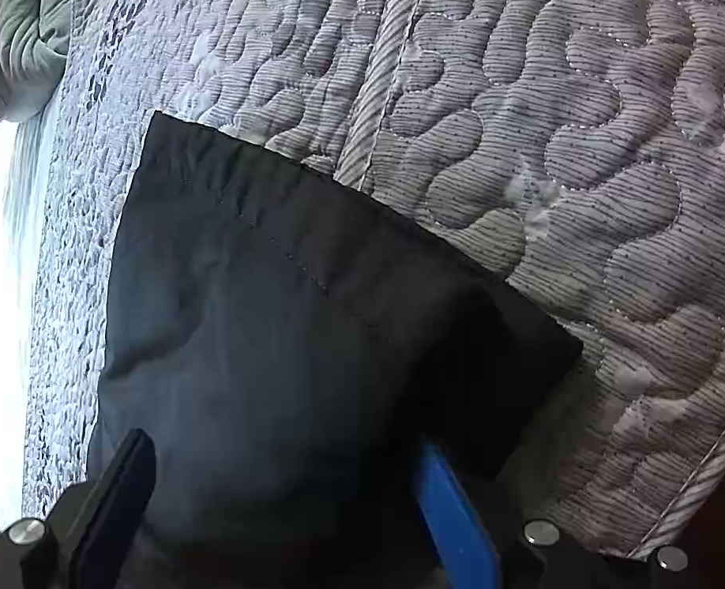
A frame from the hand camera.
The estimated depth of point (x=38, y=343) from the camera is 63.1 centimeters.
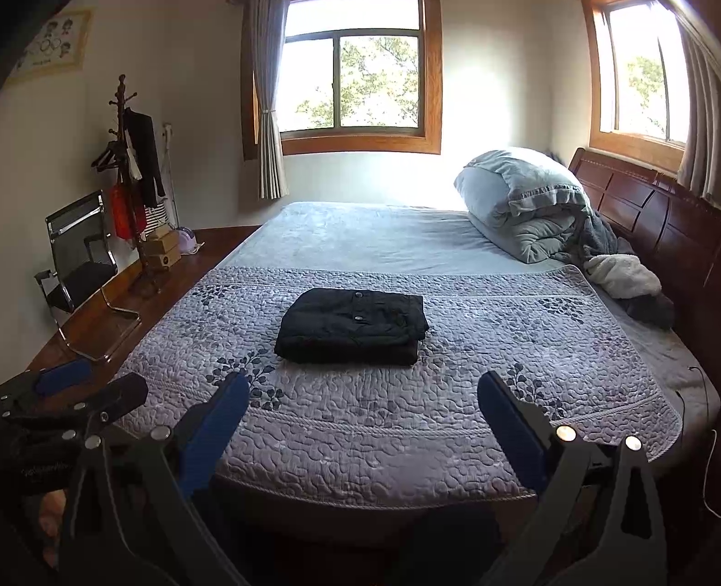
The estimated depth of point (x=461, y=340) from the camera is 67.9 centimeters.
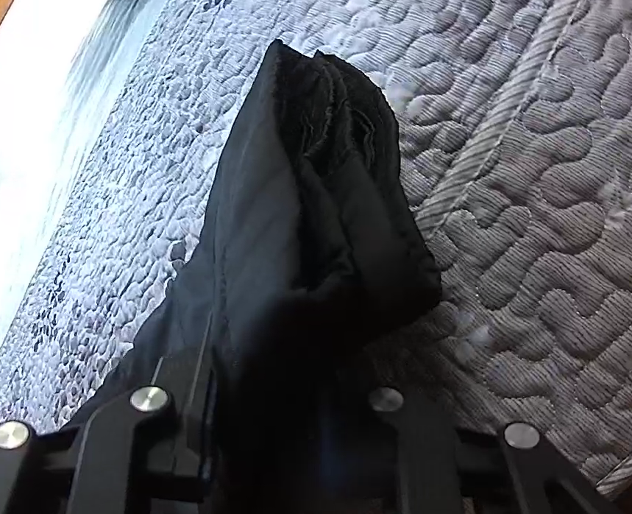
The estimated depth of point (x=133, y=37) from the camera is 78.1 centimeters.
